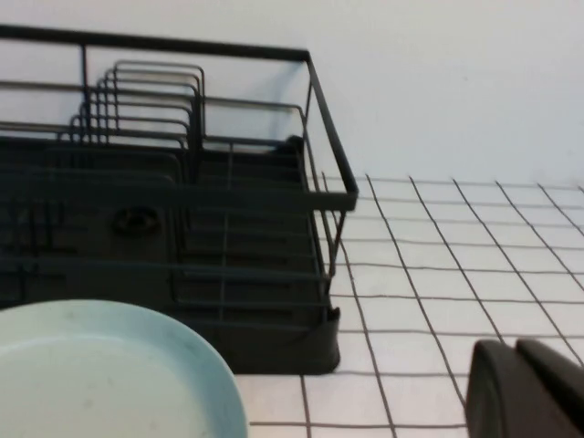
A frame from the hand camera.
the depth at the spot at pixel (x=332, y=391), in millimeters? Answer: 352
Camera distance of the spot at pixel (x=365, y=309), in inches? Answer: 16.6
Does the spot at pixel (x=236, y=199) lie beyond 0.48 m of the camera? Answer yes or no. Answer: No.
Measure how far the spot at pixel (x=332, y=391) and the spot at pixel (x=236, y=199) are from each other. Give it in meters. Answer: 0.152
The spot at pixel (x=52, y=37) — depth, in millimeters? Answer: 510
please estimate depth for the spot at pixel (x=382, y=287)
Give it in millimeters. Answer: 447
